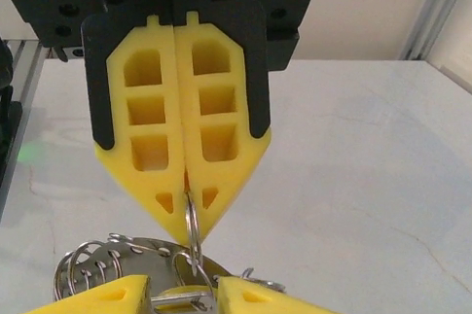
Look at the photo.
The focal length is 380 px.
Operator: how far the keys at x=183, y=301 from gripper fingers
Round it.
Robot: approx. 2 centimetres
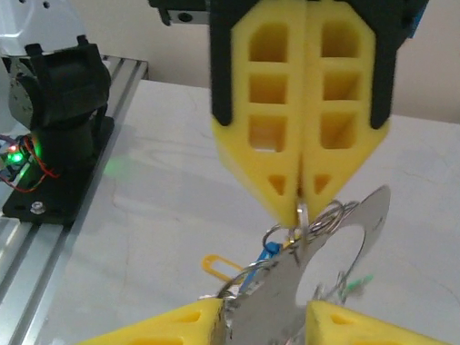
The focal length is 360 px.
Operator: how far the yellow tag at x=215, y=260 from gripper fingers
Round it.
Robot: approx. 28 centimetres
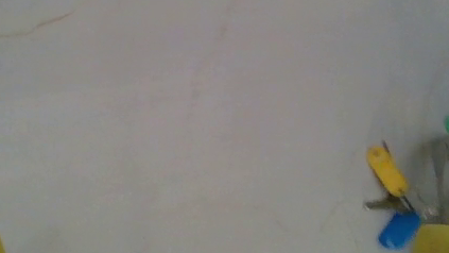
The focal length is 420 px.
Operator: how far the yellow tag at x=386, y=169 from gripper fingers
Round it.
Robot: approx. 33 centimetres
